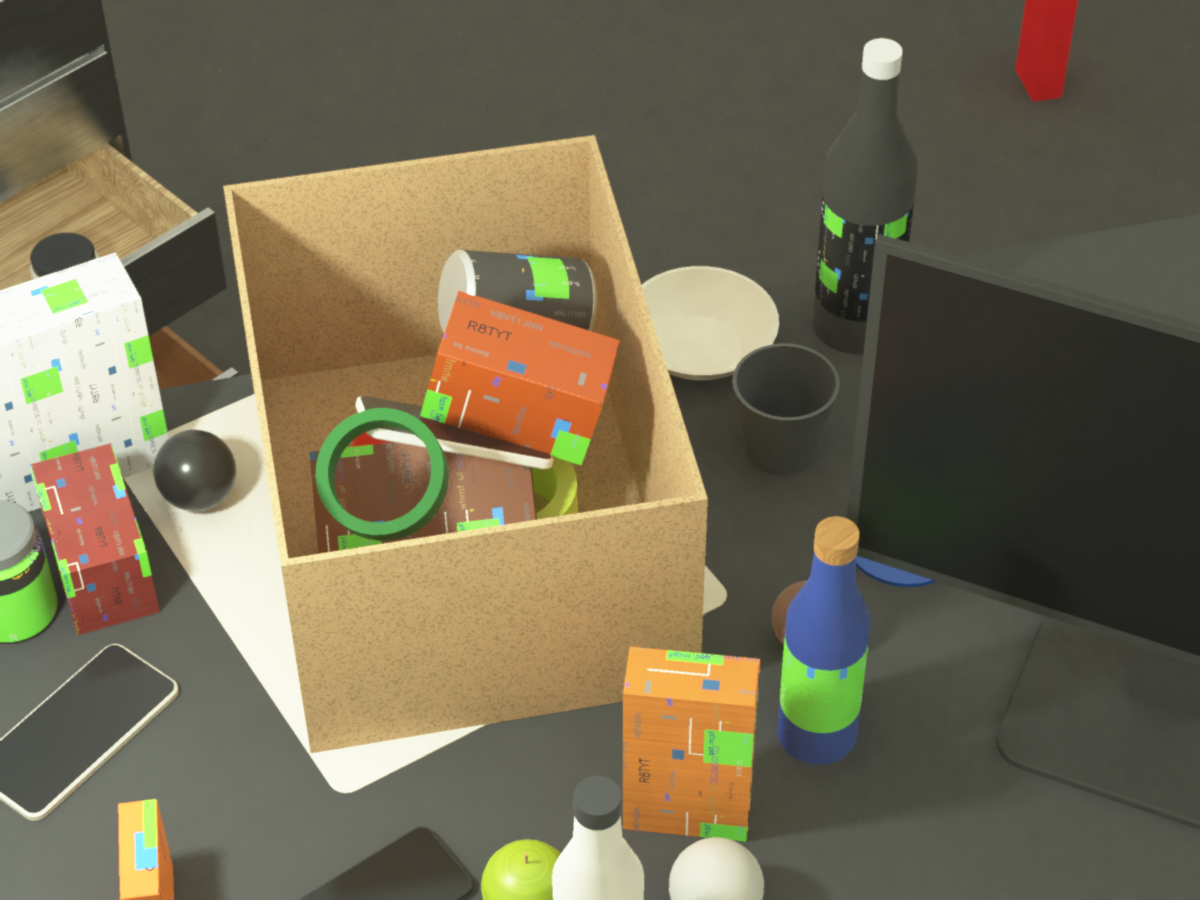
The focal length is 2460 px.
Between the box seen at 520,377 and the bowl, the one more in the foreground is the box.
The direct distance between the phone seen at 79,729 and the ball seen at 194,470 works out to 0.2 m.
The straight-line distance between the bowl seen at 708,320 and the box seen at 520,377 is 0.4 m.
